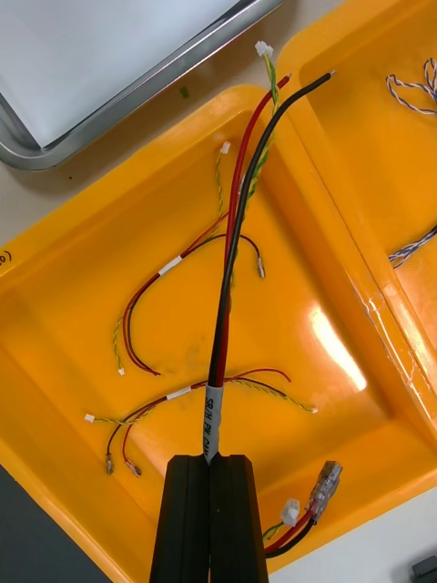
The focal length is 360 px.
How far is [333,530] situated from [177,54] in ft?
1.310

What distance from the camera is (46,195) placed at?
0.942 feet

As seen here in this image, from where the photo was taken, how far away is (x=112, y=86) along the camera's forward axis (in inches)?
10.51

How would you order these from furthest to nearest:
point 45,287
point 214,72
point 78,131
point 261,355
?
1. point 261,355
2. point 45,287
3. point 214,72
4. point 78,131

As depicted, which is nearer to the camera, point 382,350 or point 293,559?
point 382,350

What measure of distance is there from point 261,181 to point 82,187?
14.4cm

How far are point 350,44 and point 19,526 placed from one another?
0.569 meters

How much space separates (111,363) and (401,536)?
0.370 metres

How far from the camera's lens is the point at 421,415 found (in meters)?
0.277

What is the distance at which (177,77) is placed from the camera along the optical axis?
24.2 cm

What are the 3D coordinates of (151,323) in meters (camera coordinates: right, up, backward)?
(-0.052, -0.029, -0.315)

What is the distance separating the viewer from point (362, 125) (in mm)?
284

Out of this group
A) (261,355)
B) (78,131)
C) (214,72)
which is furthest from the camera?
(261,355)

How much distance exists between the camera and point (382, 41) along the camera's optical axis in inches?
10.61

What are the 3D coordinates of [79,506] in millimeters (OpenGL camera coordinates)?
(-109, -179, -296)

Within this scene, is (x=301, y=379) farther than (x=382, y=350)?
Yes

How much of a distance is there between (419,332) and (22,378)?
327 millimetres

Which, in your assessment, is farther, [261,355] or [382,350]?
[261,355]

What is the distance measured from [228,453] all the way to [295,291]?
0.173 meters

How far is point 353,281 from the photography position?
24.8 cm

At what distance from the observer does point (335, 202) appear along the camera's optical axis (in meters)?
0.234

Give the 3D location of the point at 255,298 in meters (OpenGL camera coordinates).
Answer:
(0.039, -0.006, -0.314)

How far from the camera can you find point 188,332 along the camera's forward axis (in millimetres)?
319
